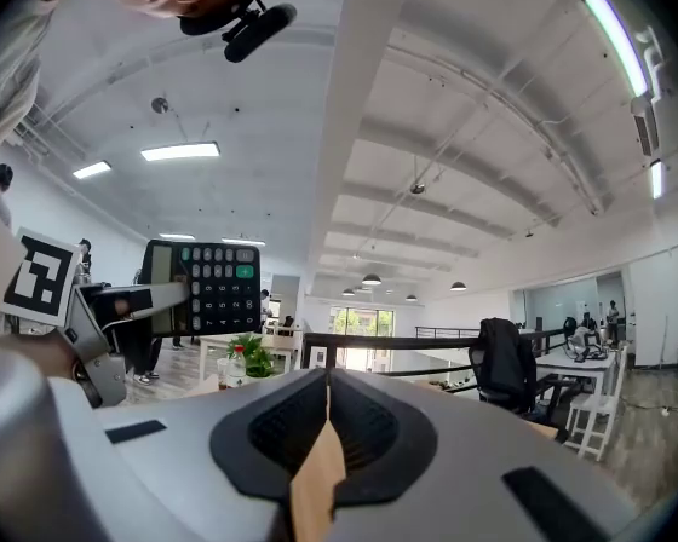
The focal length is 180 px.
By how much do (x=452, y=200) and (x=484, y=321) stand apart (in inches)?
136.91

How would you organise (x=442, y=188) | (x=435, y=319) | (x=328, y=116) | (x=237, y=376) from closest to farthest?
1. (x=237, y=376)
2. (x=328, y=116)
3. (x=442, y=188)
4. (x=435, y=319)

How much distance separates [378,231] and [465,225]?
8.043 feet

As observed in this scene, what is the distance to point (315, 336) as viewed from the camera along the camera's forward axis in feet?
3.399

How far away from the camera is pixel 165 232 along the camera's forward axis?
4.969 metres

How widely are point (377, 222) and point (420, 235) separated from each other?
1557mm

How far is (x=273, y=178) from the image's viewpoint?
3.443m

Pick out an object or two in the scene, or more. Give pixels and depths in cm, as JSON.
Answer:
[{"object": "calculator", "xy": [206, 288], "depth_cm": 18.4}]

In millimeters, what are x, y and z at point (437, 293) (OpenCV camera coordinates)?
(4166, 907, 7219)

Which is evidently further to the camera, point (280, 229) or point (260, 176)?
point (280, 229)

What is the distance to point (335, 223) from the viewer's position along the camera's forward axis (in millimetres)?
5096

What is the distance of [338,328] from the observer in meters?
6.772

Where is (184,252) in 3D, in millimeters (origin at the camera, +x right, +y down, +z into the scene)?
(-182, -25, 175)

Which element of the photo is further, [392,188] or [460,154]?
[392,188]

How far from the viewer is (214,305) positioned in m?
0.188

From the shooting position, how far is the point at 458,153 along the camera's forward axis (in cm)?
243.0

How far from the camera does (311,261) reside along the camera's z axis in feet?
11.899

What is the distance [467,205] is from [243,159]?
4877 mm
